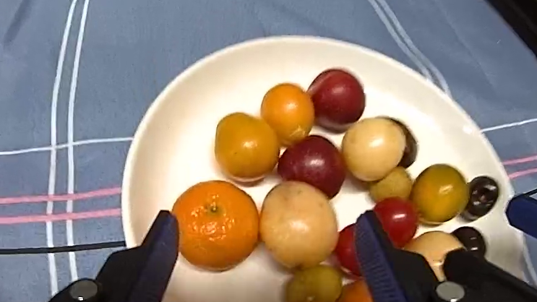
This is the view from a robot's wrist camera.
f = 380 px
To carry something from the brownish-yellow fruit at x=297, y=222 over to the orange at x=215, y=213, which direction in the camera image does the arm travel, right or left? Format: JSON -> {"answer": "left"}
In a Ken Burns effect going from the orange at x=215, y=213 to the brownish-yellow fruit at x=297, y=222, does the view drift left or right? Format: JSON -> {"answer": "right"}
